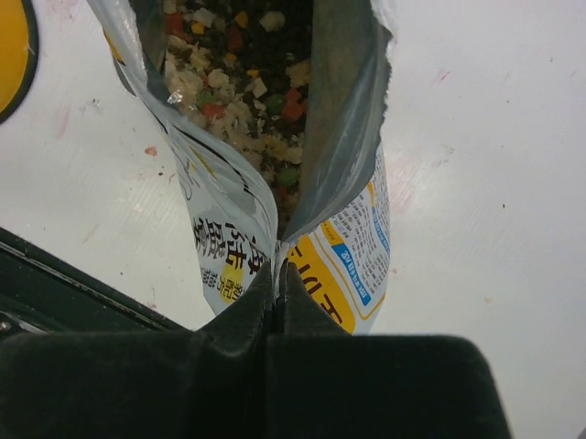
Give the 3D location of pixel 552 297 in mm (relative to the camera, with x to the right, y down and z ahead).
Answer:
(304, 90, 419)

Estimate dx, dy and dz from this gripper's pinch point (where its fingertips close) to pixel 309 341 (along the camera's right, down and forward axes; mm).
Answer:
(7, -8, -115)

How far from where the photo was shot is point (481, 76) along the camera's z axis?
0.378 meters

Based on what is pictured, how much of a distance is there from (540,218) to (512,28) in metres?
0.207

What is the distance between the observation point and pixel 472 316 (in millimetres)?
422

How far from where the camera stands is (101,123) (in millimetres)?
378

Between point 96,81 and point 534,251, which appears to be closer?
point 96,81

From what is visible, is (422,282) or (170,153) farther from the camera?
(422,282)

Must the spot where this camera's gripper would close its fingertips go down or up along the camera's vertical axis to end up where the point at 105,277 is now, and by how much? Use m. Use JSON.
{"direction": "down", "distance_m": 0.044}

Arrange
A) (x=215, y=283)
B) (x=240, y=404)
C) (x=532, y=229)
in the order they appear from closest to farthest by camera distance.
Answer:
1. (x=240, y=404)
2. (x=215, y=283)
3. (x=532, y=229)

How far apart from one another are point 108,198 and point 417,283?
0.360 metres

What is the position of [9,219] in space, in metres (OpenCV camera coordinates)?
(-0.316, -0.002, 0.393)

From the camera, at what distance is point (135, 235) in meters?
0.398

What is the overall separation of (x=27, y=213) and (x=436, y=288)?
1.533ft

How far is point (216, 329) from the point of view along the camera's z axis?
0.080 meters

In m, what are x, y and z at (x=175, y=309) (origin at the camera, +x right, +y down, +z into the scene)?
(-0.139, 0.102, 0.413)

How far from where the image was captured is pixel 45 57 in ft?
1.202

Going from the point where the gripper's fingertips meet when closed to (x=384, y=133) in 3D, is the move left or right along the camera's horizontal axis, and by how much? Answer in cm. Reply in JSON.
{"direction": "right", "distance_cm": 10.1}

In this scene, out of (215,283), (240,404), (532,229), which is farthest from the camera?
(532,229)

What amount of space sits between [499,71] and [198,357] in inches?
17.47

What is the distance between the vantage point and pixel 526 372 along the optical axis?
1.425 ft

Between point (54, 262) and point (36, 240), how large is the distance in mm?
31

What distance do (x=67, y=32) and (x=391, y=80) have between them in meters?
0.338

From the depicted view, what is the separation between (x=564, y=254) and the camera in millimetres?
411

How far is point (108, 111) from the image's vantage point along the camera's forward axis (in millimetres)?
376

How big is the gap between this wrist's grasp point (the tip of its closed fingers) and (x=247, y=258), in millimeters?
31

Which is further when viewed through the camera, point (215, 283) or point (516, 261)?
point (516, 261)
